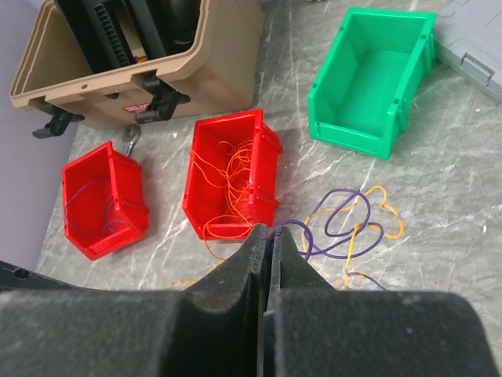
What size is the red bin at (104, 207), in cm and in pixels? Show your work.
Actual span ≈ 18.7 cm
Edges: (94, 149), (111, 251)
Apparent span = √((111 - 94)² + (251 - 149)²) = 103 px
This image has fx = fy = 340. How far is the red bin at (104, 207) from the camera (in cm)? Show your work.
Distance = focal length × actual span / apparent span = 340 × 18.7 / 103 = 61.7 cm
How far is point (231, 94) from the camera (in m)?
0.542
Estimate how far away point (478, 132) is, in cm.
42.6
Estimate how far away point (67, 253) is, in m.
0.699
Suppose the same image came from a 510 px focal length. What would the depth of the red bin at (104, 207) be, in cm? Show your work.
Distance = focal length × actual span / apparent span = 510 × 18.7 / 103 = 92.6 cm
